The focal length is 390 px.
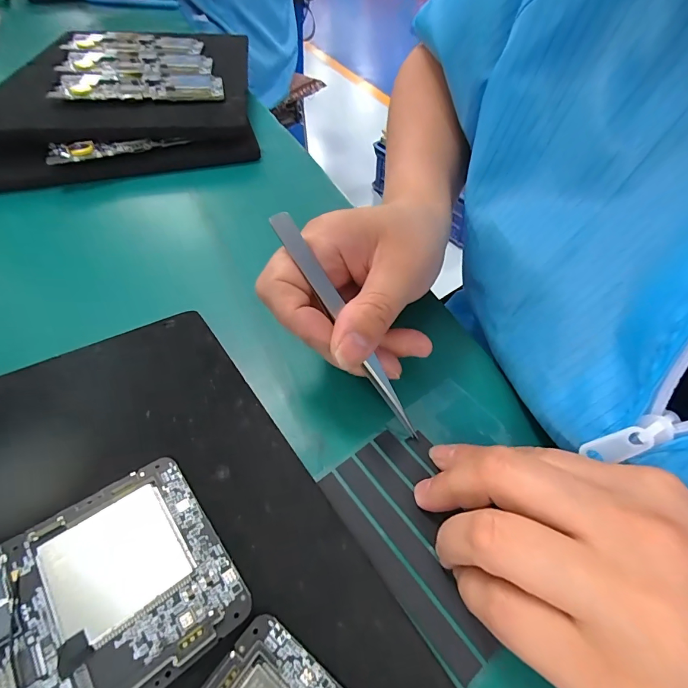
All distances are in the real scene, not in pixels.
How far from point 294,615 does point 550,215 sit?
8.19 inches

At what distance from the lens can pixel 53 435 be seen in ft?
0.563

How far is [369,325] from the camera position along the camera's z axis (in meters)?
0.170

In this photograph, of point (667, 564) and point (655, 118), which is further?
point (655, 118)

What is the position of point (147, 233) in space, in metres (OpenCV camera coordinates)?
(-0.179, -0.100, 0.352)

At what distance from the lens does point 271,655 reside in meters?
0.129

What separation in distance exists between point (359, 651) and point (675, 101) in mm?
235

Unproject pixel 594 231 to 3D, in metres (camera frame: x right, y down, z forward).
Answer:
(0.114, -0.051, 0.176)

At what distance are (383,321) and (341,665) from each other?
0.414ft

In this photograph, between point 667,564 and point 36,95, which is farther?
point 36,95

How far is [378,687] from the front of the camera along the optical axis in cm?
12.9

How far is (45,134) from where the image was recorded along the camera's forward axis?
1.078 ft

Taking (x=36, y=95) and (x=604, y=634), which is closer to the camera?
(x=604, y=634)

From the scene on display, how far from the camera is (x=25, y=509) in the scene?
148mm

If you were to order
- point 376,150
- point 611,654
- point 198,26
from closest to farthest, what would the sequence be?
point 611,654, point 198,26, point 376,150

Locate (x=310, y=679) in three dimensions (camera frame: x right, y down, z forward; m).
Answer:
(-0.011, 0.109, 0.126)

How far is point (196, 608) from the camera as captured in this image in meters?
0.135

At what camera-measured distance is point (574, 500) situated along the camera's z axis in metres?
0.121

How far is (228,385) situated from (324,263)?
0.081m

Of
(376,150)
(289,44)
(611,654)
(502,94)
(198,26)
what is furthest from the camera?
(376,150)

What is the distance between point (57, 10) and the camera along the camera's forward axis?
26.73 inches

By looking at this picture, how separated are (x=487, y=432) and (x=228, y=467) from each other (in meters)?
0.129
